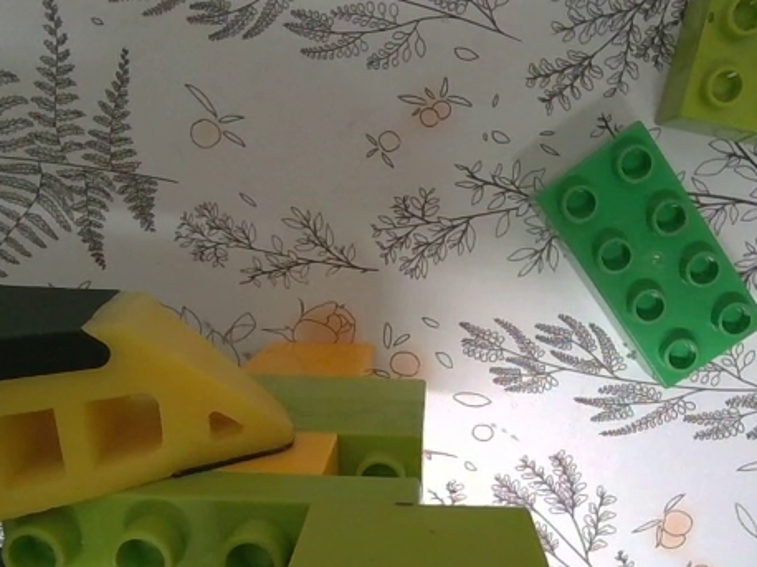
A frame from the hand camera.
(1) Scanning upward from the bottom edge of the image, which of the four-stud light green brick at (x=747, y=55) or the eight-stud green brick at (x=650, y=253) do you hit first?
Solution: The eight-stud green brick.
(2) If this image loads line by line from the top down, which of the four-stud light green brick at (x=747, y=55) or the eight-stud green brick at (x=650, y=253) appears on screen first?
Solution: The four-stud light green brick.
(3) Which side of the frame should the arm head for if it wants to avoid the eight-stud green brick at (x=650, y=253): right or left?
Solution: Left.
